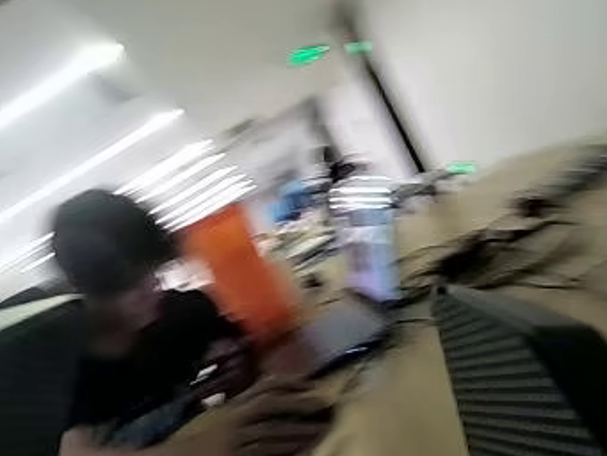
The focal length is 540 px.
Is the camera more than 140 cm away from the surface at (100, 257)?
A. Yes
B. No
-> B. No
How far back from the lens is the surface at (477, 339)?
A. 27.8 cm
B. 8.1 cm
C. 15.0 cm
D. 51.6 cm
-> B. 8.1 cm
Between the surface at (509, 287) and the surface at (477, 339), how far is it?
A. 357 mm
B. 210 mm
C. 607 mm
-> C. 607 mm
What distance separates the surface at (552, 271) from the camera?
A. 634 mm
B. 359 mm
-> A. 634 mm
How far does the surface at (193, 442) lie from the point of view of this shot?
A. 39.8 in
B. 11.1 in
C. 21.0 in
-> C. 21.0 in
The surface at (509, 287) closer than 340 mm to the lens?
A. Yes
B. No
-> B. No
